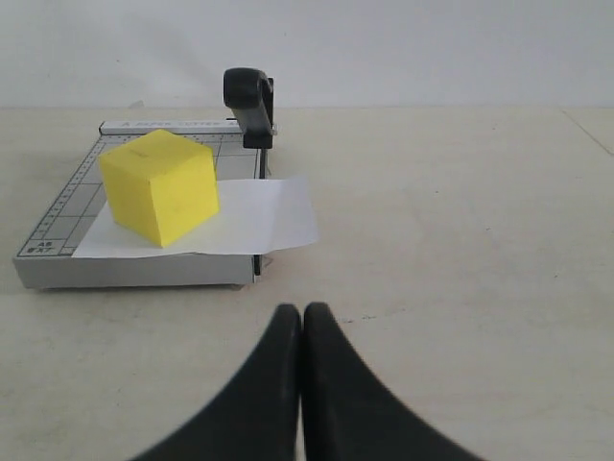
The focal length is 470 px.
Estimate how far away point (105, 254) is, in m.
0.360
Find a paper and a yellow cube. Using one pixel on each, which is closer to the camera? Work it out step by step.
Paper: at (265, 216), depth ≈ 39.8 cm
Yellow cube: at (158, 177), depth ≈ 33.6 cm
Depths: 33.6 < 39.8
Closer: yellow cube
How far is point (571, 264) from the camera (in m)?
0.406
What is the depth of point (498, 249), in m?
0.422
